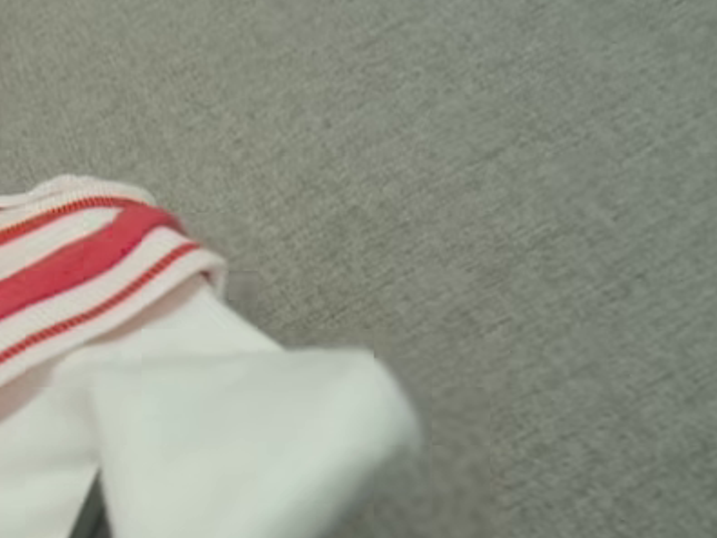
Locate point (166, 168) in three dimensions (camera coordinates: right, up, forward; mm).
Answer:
(-44, 24, 207)

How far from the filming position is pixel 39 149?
0.224 m

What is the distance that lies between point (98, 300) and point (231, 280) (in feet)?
0.103

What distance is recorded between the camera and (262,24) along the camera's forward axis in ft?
0.771

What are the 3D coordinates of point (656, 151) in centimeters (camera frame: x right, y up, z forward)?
(5.1, 2.0, 17.8)

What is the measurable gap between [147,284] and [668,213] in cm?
8.9

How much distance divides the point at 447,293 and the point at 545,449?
0.035 metres

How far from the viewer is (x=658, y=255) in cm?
16.3

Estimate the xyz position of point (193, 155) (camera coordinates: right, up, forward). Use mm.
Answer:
(-38, 26, 208)

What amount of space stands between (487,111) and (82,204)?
0.083 meters

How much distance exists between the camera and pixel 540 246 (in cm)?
16.9

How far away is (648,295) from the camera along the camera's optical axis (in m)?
0.158

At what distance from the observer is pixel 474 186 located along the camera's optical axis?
182 mm

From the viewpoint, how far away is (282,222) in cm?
18.6

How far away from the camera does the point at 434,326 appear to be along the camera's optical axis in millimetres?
162

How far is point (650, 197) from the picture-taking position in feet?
0.562

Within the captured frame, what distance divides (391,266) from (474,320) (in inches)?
0.81
